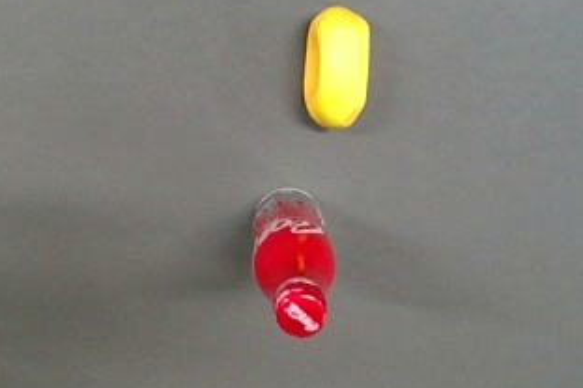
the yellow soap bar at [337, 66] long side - 8 cm
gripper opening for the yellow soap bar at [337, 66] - 4 cm
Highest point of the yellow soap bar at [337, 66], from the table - 5 cm
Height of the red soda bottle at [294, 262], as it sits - 19 cm
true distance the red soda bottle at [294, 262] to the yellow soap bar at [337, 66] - 15 cm
